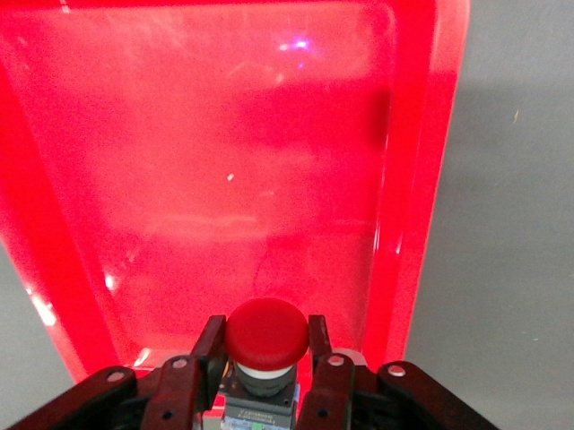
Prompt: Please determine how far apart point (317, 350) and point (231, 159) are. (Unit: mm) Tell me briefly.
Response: It comes to 132 mm.

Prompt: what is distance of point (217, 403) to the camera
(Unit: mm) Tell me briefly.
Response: I'd say 279 mm.

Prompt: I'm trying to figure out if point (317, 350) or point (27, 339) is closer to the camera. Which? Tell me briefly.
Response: Point (317, 350) is in front.

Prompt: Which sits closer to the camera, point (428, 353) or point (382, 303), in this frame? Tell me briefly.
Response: I'd say point (382, 303).

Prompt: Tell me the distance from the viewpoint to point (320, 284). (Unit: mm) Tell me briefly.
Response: Roughly 260 mm.

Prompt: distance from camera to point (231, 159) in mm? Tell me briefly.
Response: Estimated at 217 mm.

